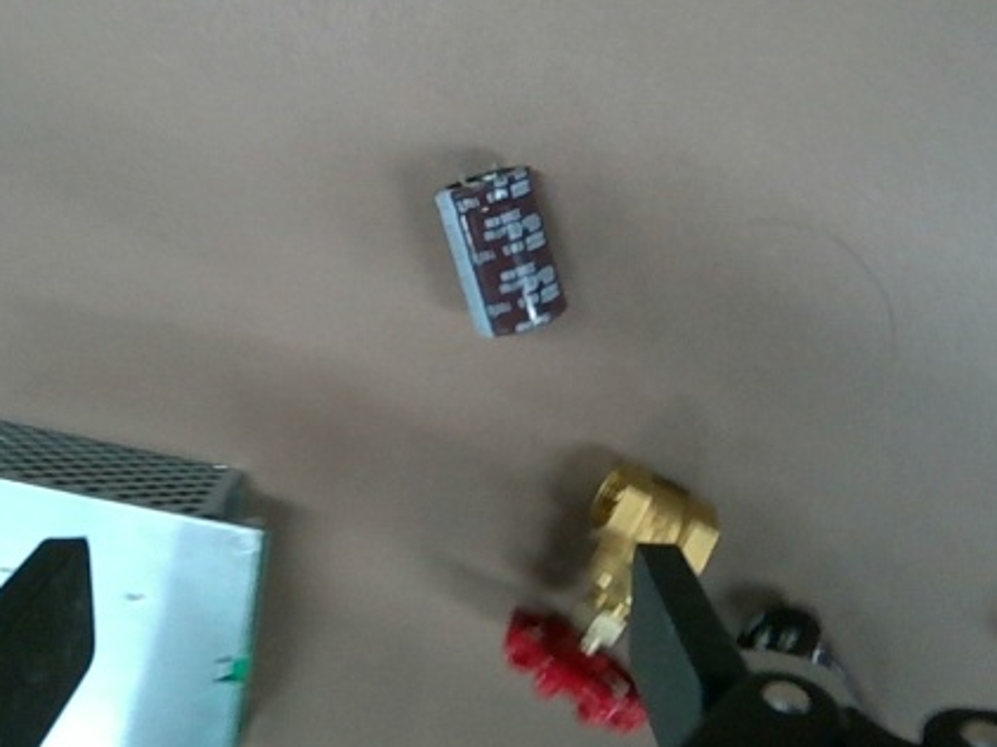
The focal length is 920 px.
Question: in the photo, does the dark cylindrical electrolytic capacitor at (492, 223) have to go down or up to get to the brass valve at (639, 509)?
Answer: down

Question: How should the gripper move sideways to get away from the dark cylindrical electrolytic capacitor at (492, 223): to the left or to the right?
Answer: left

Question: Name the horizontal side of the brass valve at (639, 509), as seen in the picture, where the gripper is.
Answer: left

